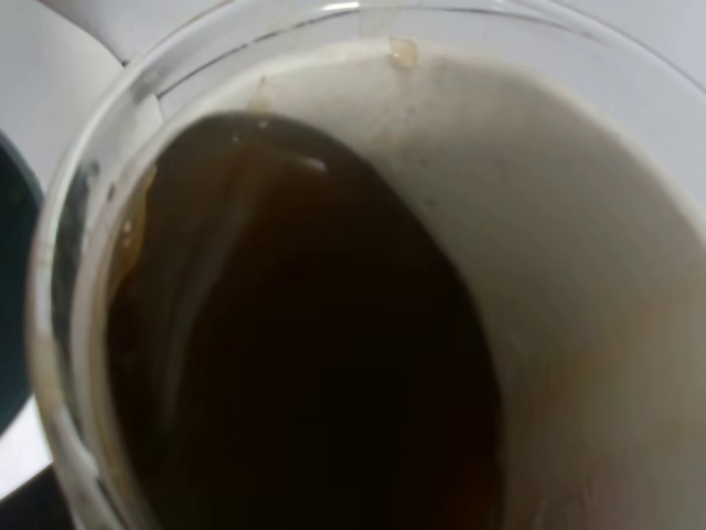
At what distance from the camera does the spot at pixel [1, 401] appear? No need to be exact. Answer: Roughly 5in from the viewpoint.
